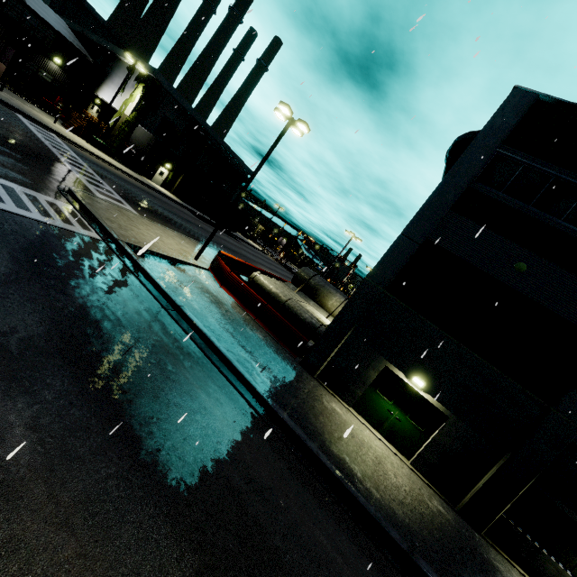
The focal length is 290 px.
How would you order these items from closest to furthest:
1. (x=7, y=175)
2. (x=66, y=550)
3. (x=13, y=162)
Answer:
(x=66, y=550) → (x=7, y=175) → (x=13, y=162)

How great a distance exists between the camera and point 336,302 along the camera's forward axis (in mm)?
21266

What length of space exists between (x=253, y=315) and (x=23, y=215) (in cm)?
968

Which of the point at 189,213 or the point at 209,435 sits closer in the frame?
the point at 209,435

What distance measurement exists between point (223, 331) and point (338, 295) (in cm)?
1157

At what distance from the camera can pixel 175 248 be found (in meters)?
16.8

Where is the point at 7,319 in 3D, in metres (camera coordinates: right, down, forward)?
(-5.32, 0.59, 5.46)

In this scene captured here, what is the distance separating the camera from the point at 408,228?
12773 millimetres

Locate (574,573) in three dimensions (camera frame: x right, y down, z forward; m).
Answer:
(9.48, 9.45, 9.55)

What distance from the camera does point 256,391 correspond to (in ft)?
28.3

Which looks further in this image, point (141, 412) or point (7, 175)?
point (7, 175)

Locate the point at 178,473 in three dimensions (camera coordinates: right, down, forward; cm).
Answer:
(-190, 321, 500)

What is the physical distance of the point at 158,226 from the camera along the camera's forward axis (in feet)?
61.3

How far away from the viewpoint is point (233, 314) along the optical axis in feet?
45.9

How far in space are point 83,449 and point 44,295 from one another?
4157 millimetres

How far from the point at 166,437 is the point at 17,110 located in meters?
30.2

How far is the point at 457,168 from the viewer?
40.7 feet

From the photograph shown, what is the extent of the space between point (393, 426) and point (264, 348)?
641cm

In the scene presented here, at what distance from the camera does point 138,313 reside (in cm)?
864

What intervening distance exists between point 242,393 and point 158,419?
2.96 meters

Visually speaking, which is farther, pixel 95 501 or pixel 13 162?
pixel 13 162

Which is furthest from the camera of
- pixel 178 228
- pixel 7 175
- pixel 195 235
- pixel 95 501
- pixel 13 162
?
pixel 195 235

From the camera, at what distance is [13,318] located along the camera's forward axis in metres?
5.58
